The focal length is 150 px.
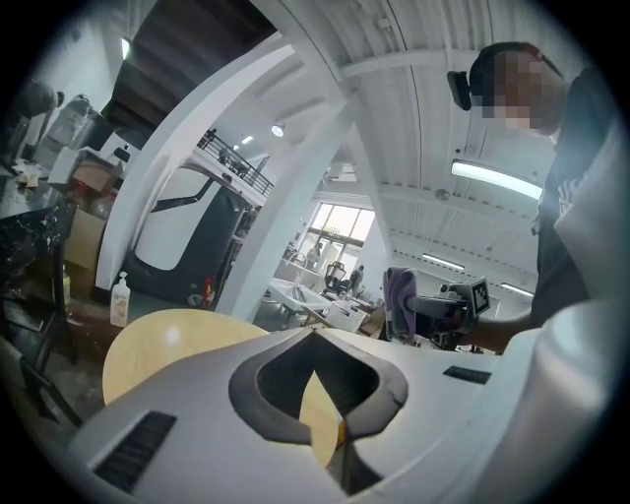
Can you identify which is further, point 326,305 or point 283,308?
point 326,305

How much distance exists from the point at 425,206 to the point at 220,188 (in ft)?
9.767

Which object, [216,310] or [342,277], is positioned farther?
[342,277]

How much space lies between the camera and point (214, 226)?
981mm

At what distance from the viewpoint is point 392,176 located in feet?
6.645

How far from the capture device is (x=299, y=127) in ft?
13.171

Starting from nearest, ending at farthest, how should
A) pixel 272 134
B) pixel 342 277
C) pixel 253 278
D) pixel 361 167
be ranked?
pixel 253 278 → pixel 361 167 → pixel 342 277 → pixel 272 134

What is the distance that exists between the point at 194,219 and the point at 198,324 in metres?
0.825

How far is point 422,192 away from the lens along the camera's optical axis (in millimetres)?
1865

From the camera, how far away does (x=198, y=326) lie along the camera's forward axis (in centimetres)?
35.8

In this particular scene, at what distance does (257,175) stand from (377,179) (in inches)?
211.32

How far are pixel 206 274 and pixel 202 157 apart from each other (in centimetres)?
484.7

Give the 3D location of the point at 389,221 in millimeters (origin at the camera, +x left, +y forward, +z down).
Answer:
(-1820, 3395, -725)

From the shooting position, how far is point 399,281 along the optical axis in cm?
22.8

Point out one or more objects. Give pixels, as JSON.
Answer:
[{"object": "counter", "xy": [162, 346]}]

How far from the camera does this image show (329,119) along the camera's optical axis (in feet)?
3.508

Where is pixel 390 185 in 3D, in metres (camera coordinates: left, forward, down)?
(-1.247, 2.198, -1.095)

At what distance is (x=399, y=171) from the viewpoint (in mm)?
1869
